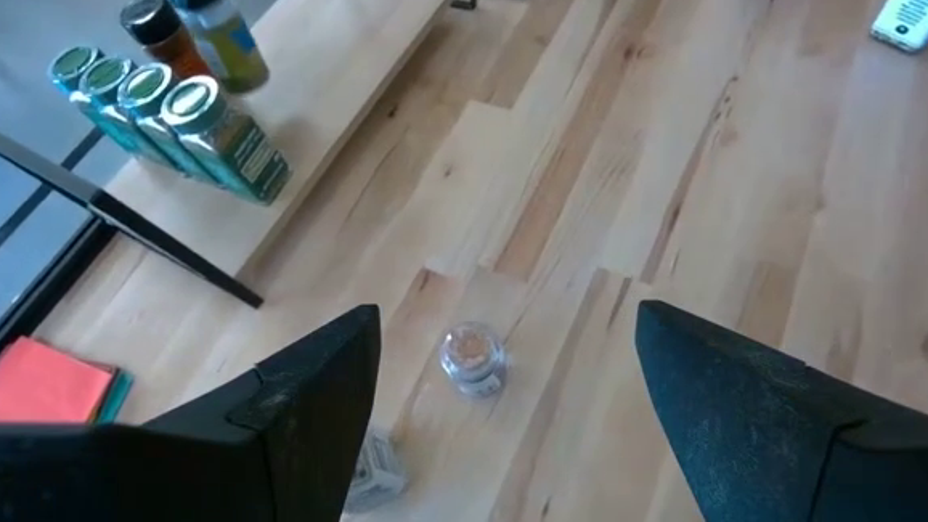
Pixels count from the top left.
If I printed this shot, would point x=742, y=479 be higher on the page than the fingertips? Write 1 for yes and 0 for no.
0.
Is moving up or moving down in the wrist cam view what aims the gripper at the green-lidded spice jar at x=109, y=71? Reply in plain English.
To aim directly at the green-lidded spice jar at x=109, y=71, the end effector must shift, in its own camera frame, up.
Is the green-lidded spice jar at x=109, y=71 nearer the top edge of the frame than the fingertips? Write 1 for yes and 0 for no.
1.
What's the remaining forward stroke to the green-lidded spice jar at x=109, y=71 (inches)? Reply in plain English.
The fingertips would come level with the green-lidded spice jar at x=109, y=71 after a forward move of 12.7 in.
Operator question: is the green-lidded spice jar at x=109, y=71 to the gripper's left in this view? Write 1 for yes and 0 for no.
1
